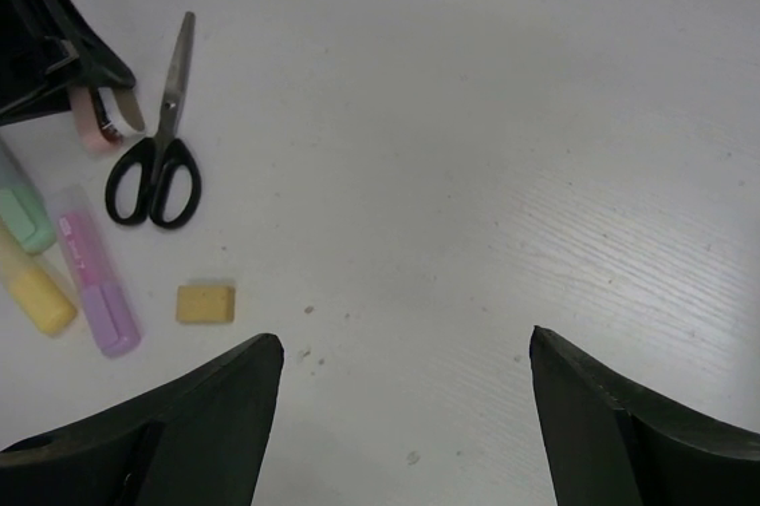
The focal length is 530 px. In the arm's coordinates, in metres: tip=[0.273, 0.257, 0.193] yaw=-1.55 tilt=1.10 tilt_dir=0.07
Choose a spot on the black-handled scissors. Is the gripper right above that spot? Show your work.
Black-handled scissors: pixel (160, 154)
Spot straight below the gripper: (444, 370)
Error right in the image ≈ -0.183 m
Error up in the image ≈ 0.142 m
Image right, in the arm's axes = (cos(yaw), sin(yaw)) = (cos(-1.55), sin(-1.55)) = (0.021, -1.000)
Image up, in the arm's axes = (-sin(yaw), cos(yaw)) = (1.000, 0.021)
Move = error right * image right + error up * image up = -0.183 * (0.021, -1.000) + 0.142 * (1.000, 0.021) = (0.138, 0.186) m
Goal = tip + move = (0.273, 0.257) + (0.138, 0.186) = (0.411, 0.443) m
Length of the move = sqrt(0.138^2 + 0.186^2) = 0.232 m
Lined up (within 0.02 m)? 0.232 >= 0.02, so no
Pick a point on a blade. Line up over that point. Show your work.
Blade: pixel (177, 74)
Spot straight below the gripper: (444, 370)
Error right in the image ≈ -0.177 m
Error up in the image ≈ 0.201 m
Image right, in the arm's axes = (cos(yaw), sin(yaw)) = (cos(-1.55), sin(-1.55)) = (0.021, -1.000)
Image up, in the arm's axes = (-sin(yaw), cos(yaw)) = (1.000, 0.021)
Move = error right * image right + error up * image up = -0.177 * (0.021, -1.000) + 0.201 * (1.000, 0.021) = (0.197, 0.181) m
Goal = tip + move = (0.273, 0.257) + (0.197, 0.181) = (0.470, 0.438) m
Length of the move = sqrt(0.197^2 + 0.181^2) = 0.268 m
Lined up before the move (within 0.02 m)? 0.268 >= 0.02, so no
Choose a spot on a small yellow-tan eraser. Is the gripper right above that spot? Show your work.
Small yellow-tan eraser: pixel (201, 304)
Spot straight below the gripper: (444, 370)
Error right in the image ≈ -0.145 m
Error up in the image ≈ 0.041 m
Image right, in the arm's axes = (cos(yaw), sin(yaw)) = (cos(-1.55), sin(-1.55)) = (0.021, -1.000)
Image up, in the arm's axes = (-sin(yaw), cos(yaw)) = (1.000, 0.021)
Move = error right * image right + error up * image up = -0.145 * (0.021, -1.000) + 0.041 * (1.000, 0.021) = (0.038, 0.146) m
Goal = tip + move = (0.273, 0.257) + (0.038, 0.146) = (0.311, 0.403) m
Length of the move = sqrt(0.038^2 + 0.146^2) = 0.151 m
Lined up (within 0.02 m)? 0.151 >= 0.02, so no
